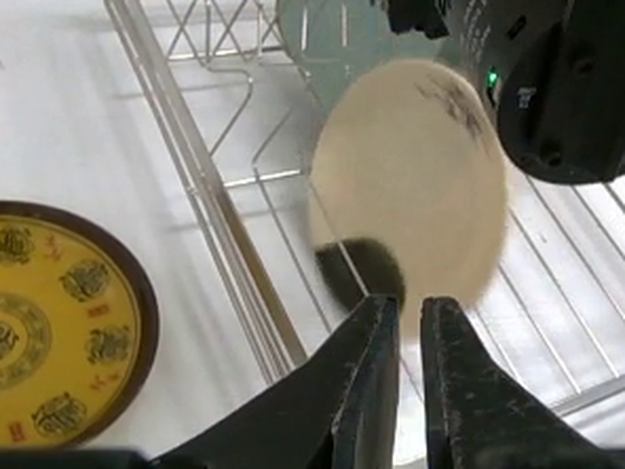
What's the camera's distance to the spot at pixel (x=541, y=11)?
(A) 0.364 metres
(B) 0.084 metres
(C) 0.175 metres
(C) 0.175 metres

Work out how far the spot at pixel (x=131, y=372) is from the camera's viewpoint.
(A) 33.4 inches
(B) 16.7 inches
(B) 16.7 inches

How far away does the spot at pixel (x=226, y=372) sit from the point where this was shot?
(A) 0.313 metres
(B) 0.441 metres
(B) 0.441 metres

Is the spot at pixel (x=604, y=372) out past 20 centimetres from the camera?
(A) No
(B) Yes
(B) Yes

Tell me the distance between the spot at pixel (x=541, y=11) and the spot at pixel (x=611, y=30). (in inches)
0.6 inches

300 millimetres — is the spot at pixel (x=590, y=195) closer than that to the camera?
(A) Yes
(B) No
(B) No

